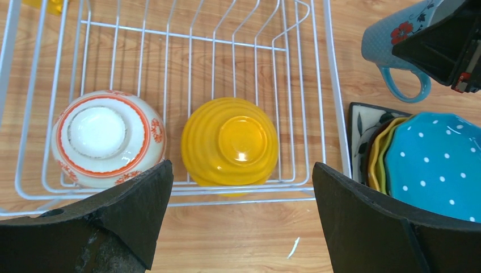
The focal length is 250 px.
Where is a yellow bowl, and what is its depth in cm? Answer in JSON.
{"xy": [229, 149], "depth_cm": 26.2}
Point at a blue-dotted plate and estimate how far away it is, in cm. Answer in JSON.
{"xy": [433, 156], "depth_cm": 35.4}
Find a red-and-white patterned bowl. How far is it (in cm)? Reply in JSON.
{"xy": [107, 143], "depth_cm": 21.8}
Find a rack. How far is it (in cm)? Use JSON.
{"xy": [214, 48], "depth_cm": 35.9}
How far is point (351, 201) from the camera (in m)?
0.10
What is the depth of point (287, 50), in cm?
39.4
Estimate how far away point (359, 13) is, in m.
0.46
